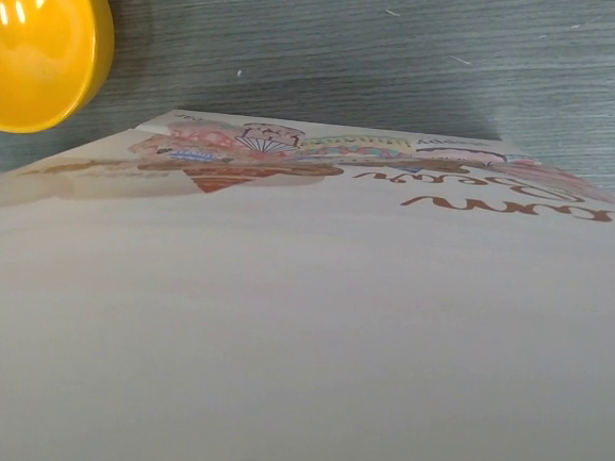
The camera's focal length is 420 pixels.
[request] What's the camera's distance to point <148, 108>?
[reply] 26.9 centimeters
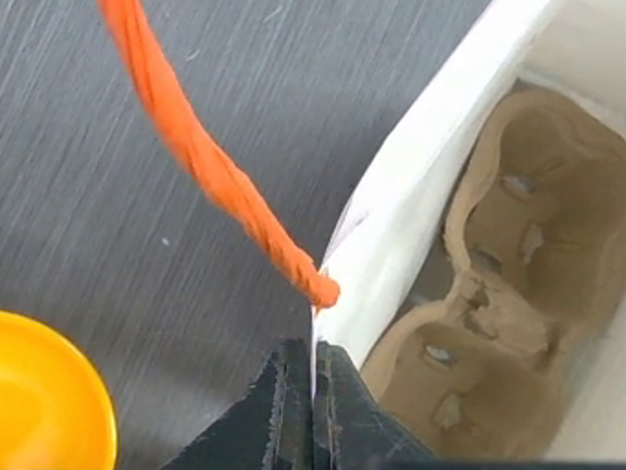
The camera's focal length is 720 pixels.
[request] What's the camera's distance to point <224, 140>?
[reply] 37.5 centimeters
